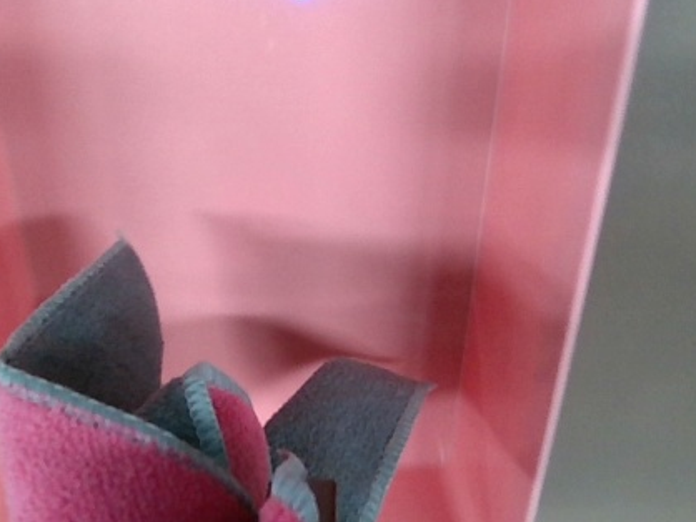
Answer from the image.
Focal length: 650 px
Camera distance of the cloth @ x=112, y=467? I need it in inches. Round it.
About 6 inches
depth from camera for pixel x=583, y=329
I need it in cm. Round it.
About 34 centimetres
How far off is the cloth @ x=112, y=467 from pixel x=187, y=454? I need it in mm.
About 16 millimetres
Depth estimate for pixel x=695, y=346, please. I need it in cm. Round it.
About 35 centimetres
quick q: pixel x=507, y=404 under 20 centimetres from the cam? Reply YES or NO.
NO
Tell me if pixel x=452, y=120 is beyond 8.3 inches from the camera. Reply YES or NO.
YES
